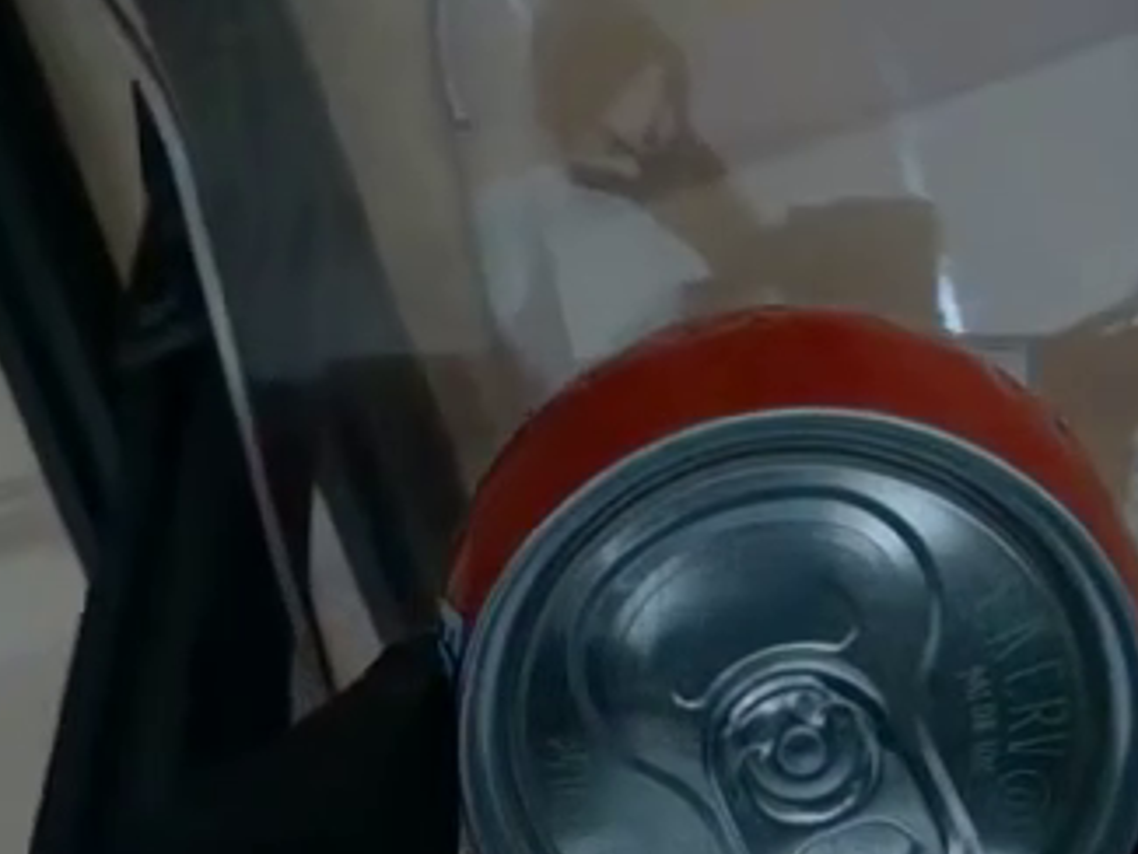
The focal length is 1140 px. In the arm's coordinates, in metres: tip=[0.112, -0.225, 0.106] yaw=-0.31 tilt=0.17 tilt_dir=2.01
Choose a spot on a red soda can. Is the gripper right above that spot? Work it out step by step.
Red soda can: at (803, 733)
Going straight down, the gripper lands at: (757, 695)
Offset right in the image: about 0.004 m
Offset up in the image: about 0.003 m
Image right, in the arm's axes = (cos(yaw), sin(yaw)) = (cos(-0.31), sin(-0.31)) = (0.952, -0.305)
Image up, in the arm's axes = (-sin(yaw), cos(yaw)) = (0.305, 0.952)
Move = offset right * image right + offset up * image up = 0.004 * (0.952, -0.305) + 0.003 * (0.305, 0.952) = (0.005, 0.002) m
Target = tip + move = (0.112, -0.225) + (0.005, 0.002) = (0.117, -0.223) m
Length of the move = sqrt(0.005^2 + 0.002^2) = 0.005 m
Lined up (within 0.02 m)? 0.005 < 0.02, so yes
